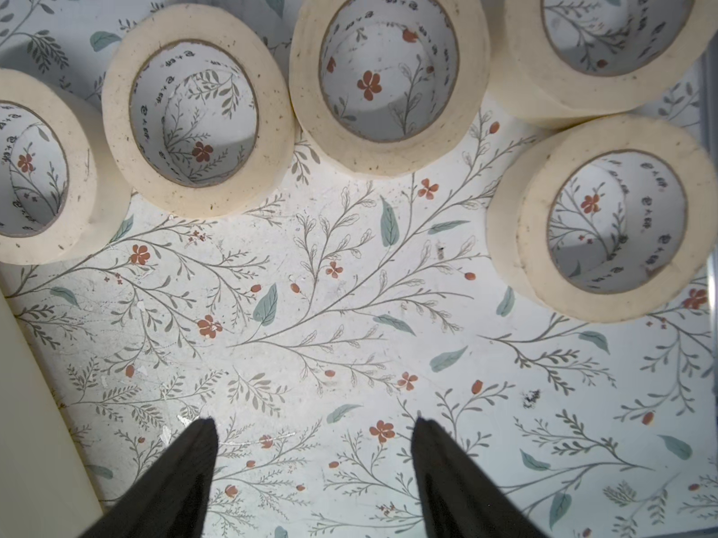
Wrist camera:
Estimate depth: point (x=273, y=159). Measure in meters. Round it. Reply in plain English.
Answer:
The depth of point (x=273, y=159) is 0.18 m.
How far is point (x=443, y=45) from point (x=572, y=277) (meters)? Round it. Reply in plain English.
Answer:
The 3D distance between point (x=443, y=45) and point (x=572, y=277) comes to 0.18 m.
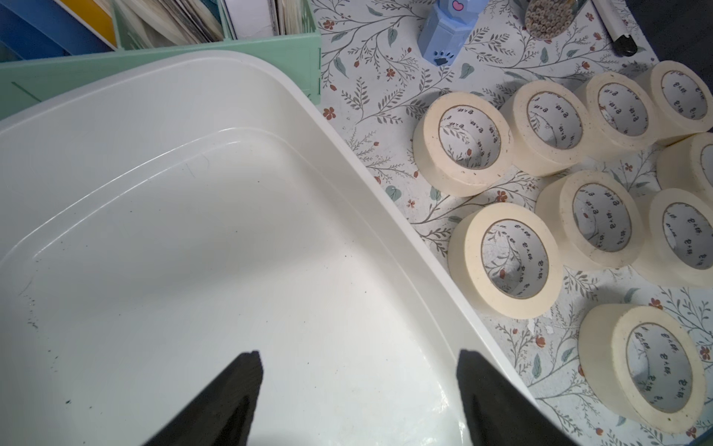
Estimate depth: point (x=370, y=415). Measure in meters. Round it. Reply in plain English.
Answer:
The depth of point (x=370, y=415) is 0.24 m.
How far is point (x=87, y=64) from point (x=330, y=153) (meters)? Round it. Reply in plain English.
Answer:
The 3D distance between point (x=87, y=64) and point (x=330, y=153) comes to 0.20 m.
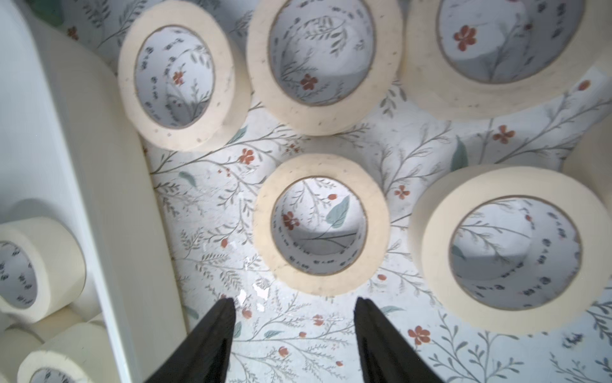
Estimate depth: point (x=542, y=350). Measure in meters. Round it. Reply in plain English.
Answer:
The depth of point (x=542, y=350) is 0.19 m.
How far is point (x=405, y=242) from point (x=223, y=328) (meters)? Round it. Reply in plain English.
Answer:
The 3D distance between point (x=405, y=242) and point (x=223, y=328) comes to 0.18 m.
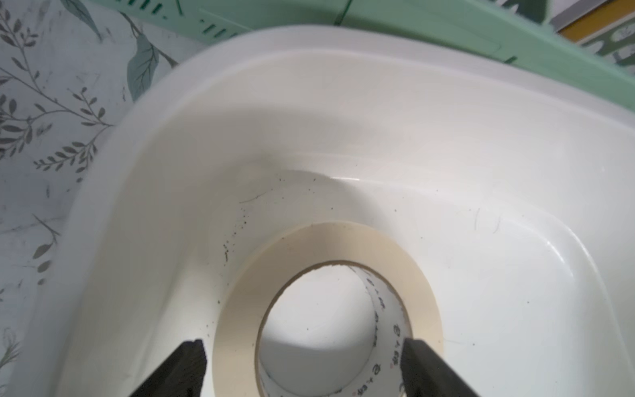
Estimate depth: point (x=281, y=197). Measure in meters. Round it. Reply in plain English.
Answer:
The depth of point (x=281, y=197) is 0.17 m.
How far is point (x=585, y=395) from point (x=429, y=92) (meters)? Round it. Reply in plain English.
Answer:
The 3D distance between point (x=585, y=395) and point (x=429, y=92) comes to 0.26 m.
